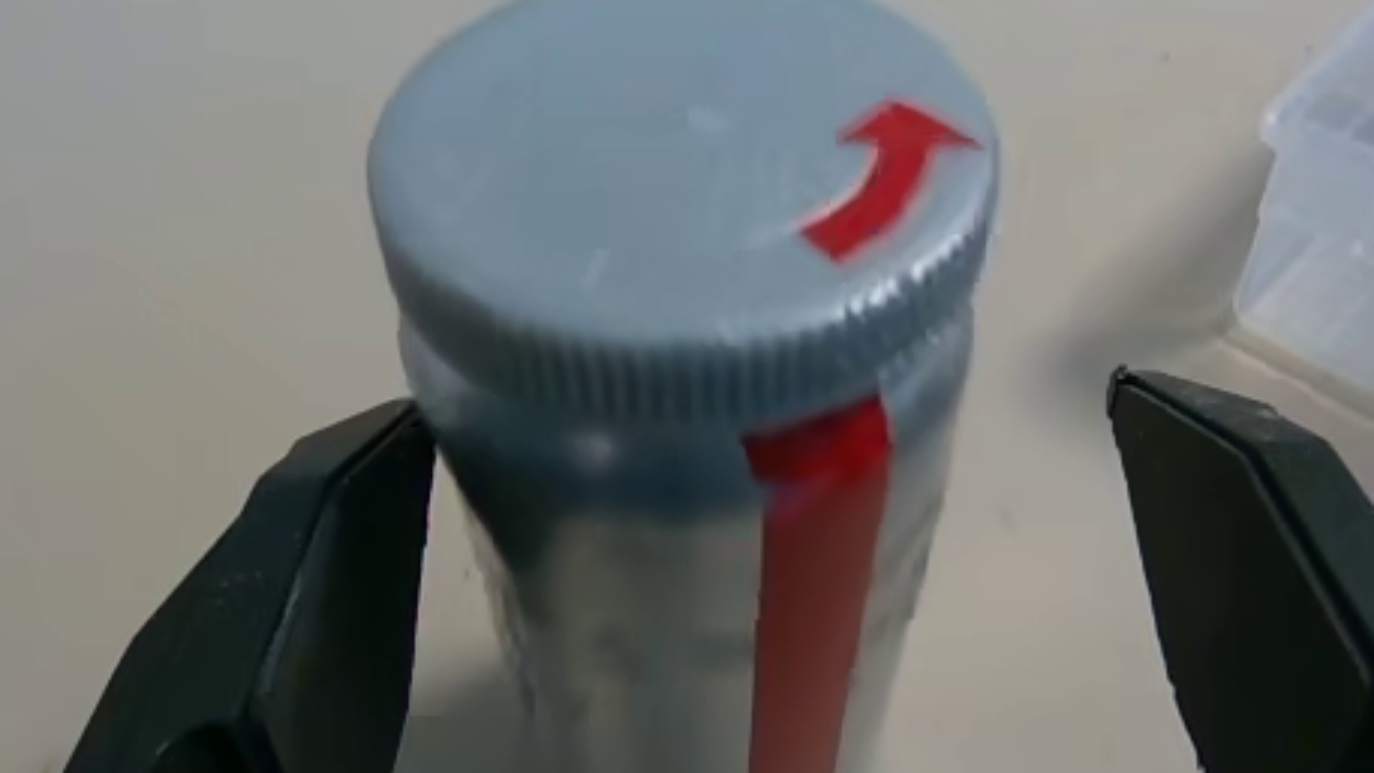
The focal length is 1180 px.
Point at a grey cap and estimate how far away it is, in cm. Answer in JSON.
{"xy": [674, 190], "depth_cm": 9.5}
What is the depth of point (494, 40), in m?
0.107
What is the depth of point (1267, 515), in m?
0.093
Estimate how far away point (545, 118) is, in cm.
10.1
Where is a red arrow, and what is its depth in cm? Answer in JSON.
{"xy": [903, 136], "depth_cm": 9.8}
